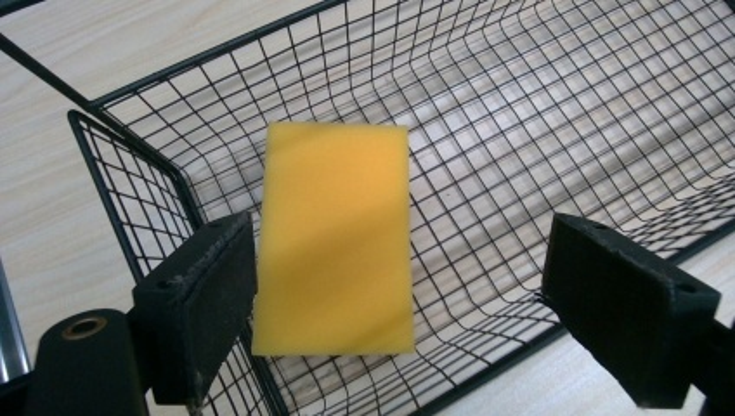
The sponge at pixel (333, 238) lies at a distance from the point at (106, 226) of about 0.131 meters.
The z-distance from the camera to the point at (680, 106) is 0.225 meters.
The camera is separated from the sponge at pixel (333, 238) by 0.170 meters.
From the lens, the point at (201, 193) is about 0.207 meters away.
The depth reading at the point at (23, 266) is 0.198 meters.
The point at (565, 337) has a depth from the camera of 0.196 meters.
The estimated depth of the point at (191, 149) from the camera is 0.211 meters.
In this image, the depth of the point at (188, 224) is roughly 0.201 meters.
